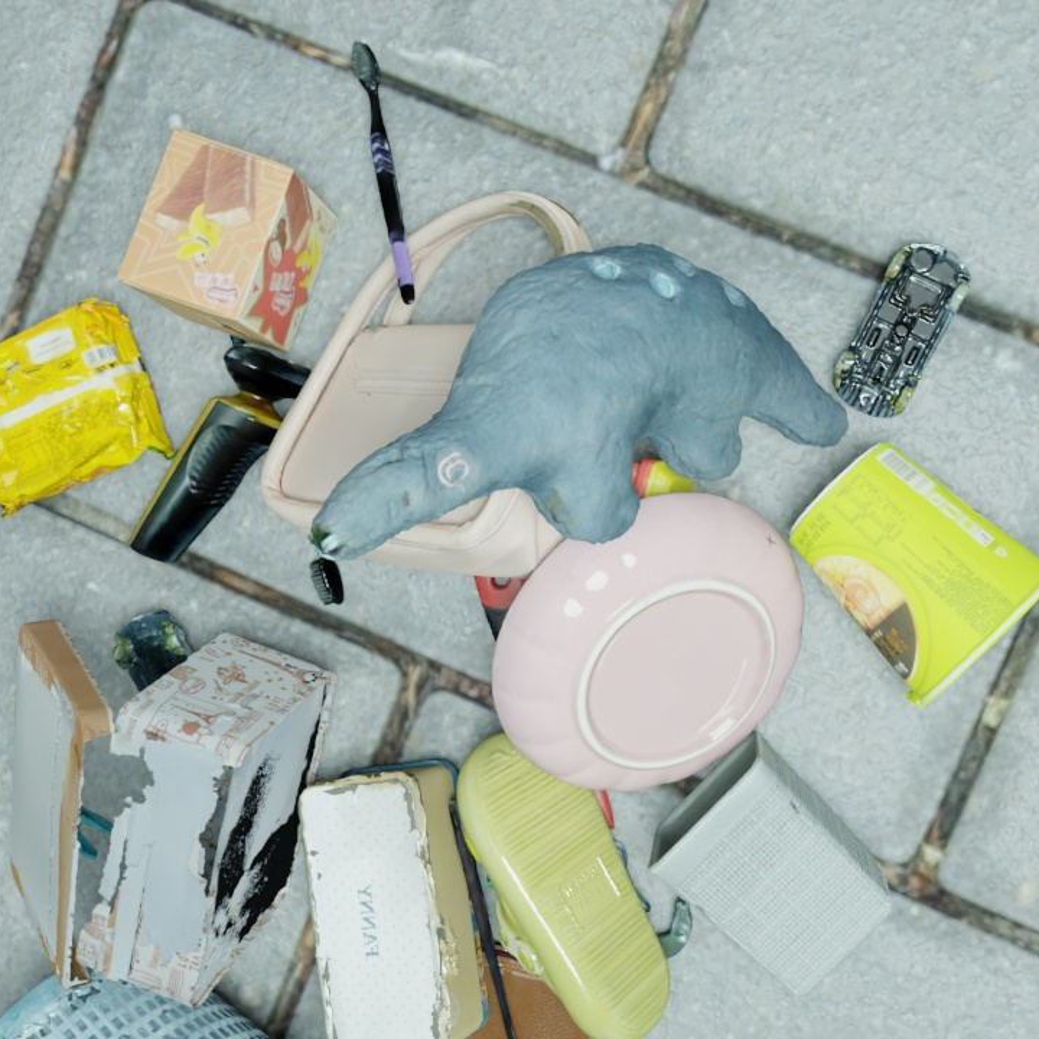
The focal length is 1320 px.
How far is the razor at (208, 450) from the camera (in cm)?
81.9
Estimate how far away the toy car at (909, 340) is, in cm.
77.5
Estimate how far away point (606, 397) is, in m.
0.620
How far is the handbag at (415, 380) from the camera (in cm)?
76.7
